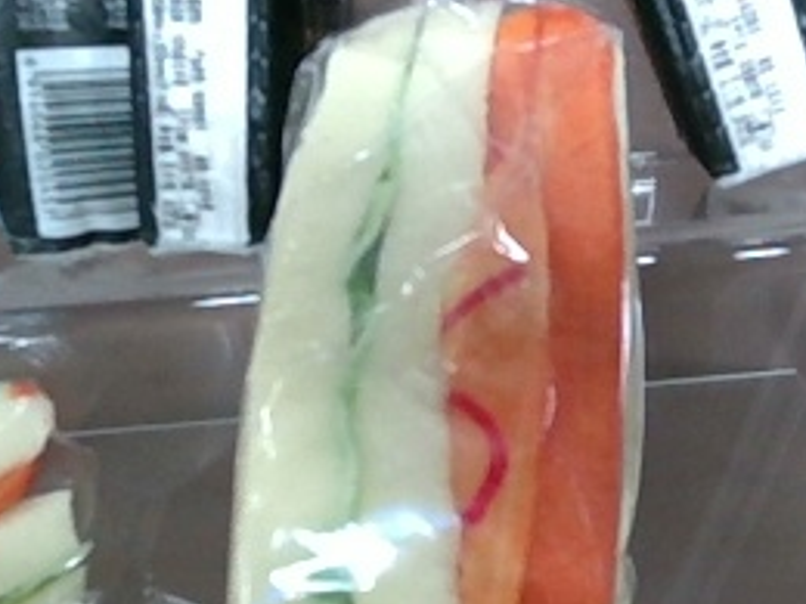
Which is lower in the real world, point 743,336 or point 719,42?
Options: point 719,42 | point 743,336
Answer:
point 743,336
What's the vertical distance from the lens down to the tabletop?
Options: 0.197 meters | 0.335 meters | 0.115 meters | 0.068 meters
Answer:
0.335 meters
